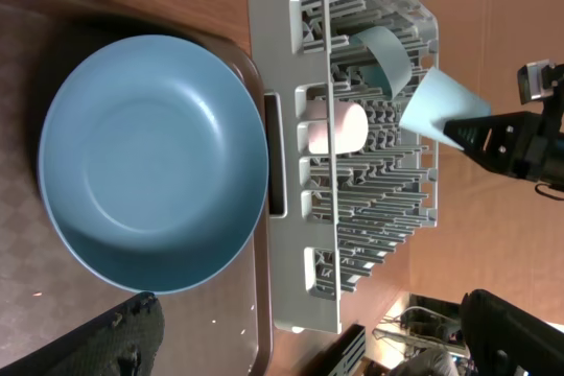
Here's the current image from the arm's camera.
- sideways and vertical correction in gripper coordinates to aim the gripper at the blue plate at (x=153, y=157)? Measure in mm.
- left: 139 mm; down: 35 mm
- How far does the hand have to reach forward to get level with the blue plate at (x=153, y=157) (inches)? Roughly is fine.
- 8 in
